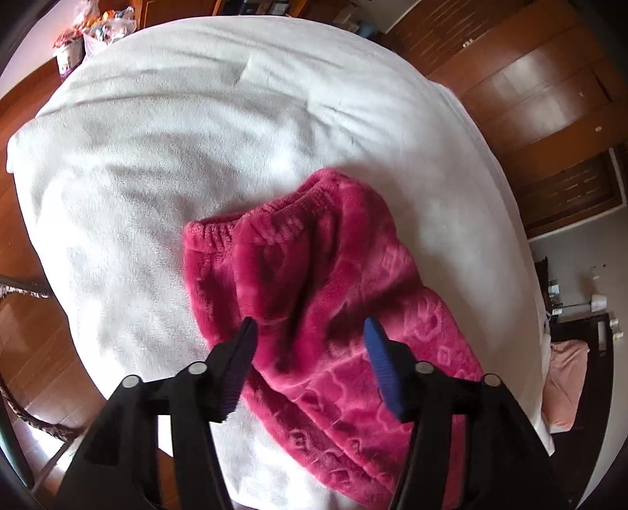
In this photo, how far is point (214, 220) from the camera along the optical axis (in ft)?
0.680

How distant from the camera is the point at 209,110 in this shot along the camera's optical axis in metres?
0.226

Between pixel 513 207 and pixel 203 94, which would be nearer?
pixel 203 94

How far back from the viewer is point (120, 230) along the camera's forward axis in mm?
172

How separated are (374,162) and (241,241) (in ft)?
0.767

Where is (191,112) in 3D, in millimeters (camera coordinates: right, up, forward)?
(-139, 168, 214)

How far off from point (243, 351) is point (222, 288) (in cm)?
12.5

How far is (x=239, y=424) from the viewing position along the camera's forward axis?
192 mm

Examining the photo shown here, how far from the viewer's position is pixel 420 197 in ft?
1.120

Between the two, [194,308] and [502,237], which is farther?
[502,237]

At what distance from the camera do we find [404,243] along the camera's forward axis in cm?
32.0

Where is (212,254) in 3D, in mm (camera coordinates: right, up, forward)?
(-88, 4, 200)

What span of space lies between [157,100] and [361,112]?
289 mm

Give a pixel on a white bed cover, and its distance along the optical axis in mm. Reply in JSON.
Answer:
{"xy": [157, 164], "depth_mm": 194}

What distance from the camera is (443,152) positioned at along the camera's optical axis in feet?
1.232

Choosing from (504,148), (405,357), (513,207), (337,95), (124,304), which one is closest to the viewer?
(405,357)

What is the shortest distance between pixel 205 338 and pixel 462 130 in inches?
24.19

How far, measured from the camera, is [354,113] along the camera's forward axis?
0.321m

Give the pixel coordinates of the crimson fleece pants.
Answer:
(322,282)

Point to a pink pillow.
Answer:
[565, 376]
